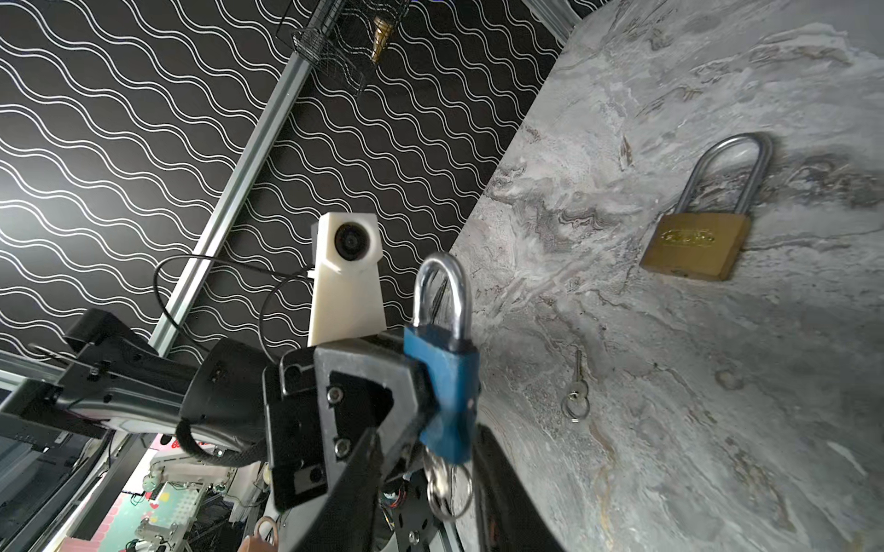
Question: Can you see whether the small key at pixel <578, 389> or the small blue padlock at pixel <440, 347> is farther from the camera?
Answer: the small key

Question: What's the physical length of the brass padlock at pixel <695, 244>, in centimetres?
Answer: 11.7cm

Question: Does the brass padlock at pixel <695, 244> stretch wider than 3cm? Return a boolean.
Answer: true

